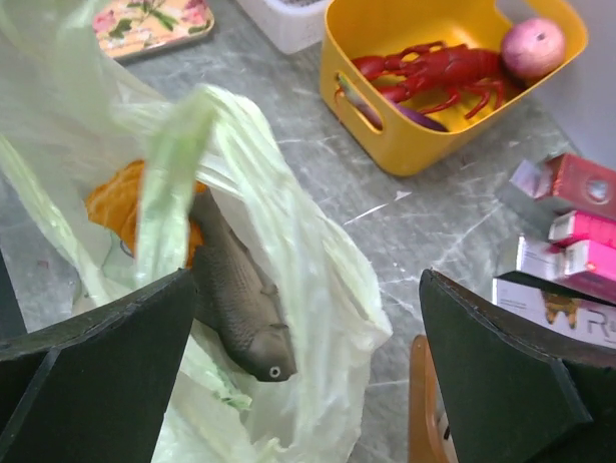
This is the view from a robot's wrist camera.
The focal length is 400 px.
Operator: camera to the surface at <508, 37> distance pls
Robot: 49.5 centimetres
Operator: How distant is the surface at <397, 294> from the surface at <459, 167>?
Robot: 19.7 centimetres
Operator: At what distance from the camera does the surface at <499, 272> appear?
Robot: 45.7 centimetres
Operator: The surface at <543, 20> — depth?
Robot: 48.3 centimetres
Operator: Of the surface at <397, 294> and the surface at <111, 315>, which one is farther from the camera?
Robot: the surface at <397, 294>
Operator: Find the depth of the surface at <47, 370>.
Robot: 7.2 centimetres
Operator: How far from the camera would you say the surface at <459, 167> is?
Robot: 51.0 centimetres
